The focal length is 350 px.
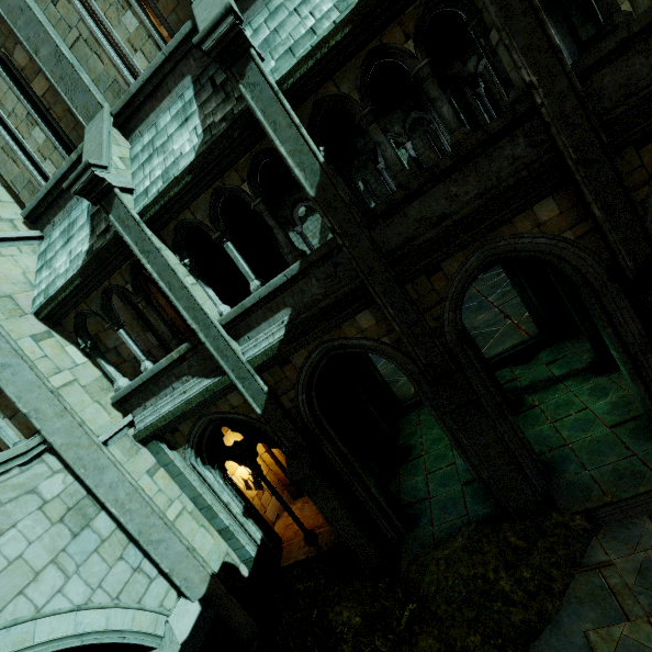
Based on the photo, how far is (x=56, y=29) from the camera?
7073 millimetres

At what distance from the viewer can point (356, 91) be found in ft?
17.6

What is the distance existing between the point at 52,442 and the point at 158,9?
26.9 feet

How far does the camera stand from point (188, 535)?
763 centimetres

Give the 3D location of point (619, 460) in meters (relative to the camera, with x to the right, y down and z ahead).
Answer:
(5.32, 2.44, 6.33)

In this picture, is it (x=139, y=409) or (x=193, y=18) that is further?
(x=139, y=409)

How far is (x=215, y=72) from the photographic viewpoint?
6.32 m

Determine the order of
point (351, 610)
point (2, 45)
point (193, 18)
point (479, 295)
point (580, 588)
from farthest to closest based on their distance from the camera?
1. point (479, 295)
2. point (2, 45)
3. point (351, 610)
4. point (193, 18)
5. point (580, 588)

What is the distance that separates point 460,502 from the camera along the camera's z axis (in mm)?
7625

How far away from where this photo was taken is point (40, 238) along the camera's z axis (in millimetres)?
8377

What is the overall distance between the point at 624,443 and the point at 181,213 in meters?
9.26

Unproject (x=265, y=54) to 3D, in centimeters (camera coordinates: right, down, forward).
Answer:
(-96, -429, 561)

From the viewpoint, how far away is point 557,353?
10.1 m

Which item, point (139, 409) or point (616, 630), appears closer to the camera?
point (616, 630)

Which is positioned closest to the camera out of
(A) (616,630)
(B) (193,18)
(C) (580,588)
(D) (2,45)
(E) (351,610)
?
(A) (616,630)

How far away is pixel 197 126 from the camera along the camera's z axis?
608 centimetres

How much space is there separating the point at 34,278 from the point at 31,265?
36cm

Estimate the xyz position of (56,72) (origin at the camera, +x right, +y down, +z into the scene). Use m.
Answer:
(-5.37, -5.03, 7.07)

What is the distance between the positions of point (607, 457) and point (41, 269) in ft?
40.0

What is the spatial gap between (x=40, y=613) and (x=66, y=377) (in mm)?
3985

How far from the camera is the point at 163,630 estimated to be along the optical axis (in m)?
6.50

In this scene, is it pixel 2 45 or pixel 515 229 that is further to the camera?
pixel 2 45

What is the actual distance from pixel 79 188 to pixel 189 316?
8.98ft
